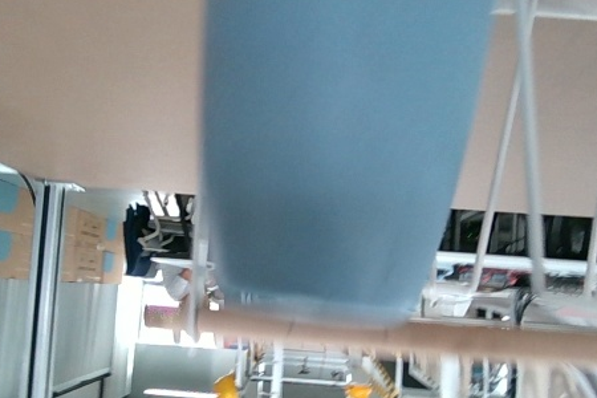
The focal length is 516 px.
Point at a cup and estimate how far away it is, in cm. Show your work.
Pixel: (342, 124)
Edge pixels: (203, 115), (470, 129)
Span in pixels = sqrt((470 - 203)^2 + (129 - 115)^2) = 267 px
True span: about 9.9 cm
Distance from the camera = focal length * true span / span in pixels = 516 * 9.9 / 267 = 19.1 cm
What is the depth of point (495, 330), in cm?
17.2
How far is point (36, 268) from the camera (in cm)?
94.5
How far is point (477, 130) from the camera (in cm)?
46.4
